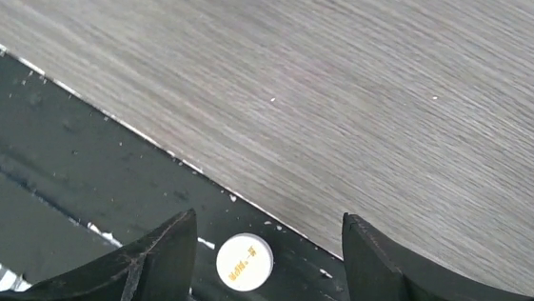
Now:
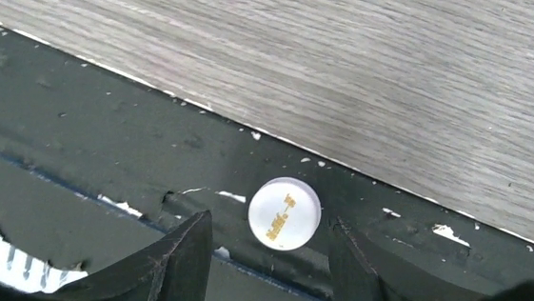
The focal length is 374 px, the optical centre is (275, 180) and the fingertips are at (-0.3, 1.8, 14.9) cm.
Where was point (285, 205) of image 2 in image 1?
[247, 254]
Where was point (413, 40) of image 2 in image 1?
[356, 152]
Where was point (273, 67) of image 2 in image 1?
[256, 150]
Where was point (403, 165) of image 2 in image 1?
[338, 238]
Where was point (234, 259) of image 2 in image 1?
[195, 295]
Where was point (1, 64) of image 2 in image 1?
[33, 103]
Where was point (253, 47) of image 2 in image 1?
[243, 133]
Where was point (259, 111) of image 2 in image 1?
[239, 180]
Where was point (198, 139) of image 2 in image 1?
[186, 193]
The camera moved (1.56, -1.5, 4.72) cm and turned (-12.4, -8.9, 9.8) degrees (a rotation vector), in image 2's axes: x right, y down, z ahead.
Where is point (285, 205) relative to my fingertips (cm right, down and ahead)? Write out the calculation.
Same point in image 1: (247, 254)
Lens distortion: small
Without the rotation = (247, 254) rotated by (12.4, 8.9, -9.8) degrees = (311, 171)
Parallax in y = 171 - 205 = -34 px
Pixels from centre = 171 - 180 = -9 px
Depth = (focal length * move down - pixels from centre * move ahead) / parallax = (374 * (-1.5) - (-9) * 4.72) / (-34) = (-561 - (-42.48)) / (-34) = -518.52 / (-34) = 15.3 cm
Right of the camera = (x - centre x) * depth / focal length = (285 - 275) * 15.3 / 374 = 0.4 cm
Down from the camera = (y - centre y) * depth / focal length = (205 - 180) * 15.3 / 374 = 1.0 cm
From the fingertips = (right, down, depth) - fingertips = (0.4, 1.0, 15.3) - (-0.3, 1.8, 14.9) = (0.7, -0.8, 0.4) cm
Is that point where the fingertips would close? maybe
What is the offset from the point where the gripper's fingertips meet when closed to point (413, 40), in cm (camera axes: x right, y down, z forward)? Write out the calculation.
Same point in image 1: (356, 152)
Lens distortion: small
Without the rotation = (356, 152) rotated by (12.4, 8.9, -9.8) degrees = (411, 44)
Parallax in y = 44 - 40 = 4 px, too small to triangulate
Estimated depth: about 14.6 cm
Right of the camera = (x - centre x) * depth / focal length = (413 - 275) * 14.6 / 374 = 5.4 cm
Down from the camera = (y - centre y) * depth / focal length = (40 - 180) * 14.6 / 374 = -5.5 cm
From the fingertips = (right, down, depth) - fingertips = (5.4, -5.5, 14.6) - (-0.3, 1.8, 14.9) = (5.7, -7.3, -0.3) cm
Is that point where the fingertips would close? no
